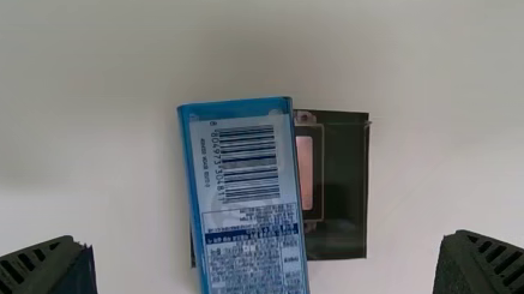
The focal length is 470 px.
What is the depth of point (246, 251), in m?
0.161
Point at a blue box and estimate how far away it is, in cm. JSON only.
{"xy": [250, 214], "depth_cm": 16.0}
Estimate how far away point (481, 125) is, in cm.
19.3
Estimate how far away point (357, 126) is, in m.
0.184
